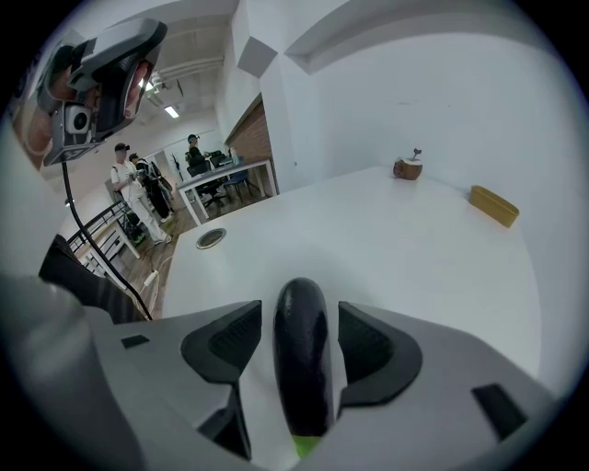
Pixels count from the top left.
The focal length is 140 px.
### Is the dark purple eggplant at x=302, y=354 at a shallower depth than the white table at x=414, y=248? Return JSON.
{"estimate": true}

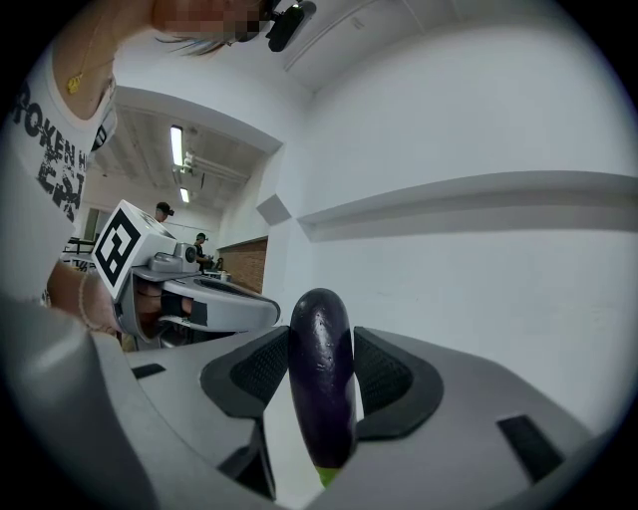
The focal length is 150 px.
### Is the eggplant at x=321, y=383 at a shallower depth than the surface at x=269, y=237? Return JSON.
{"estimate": true}

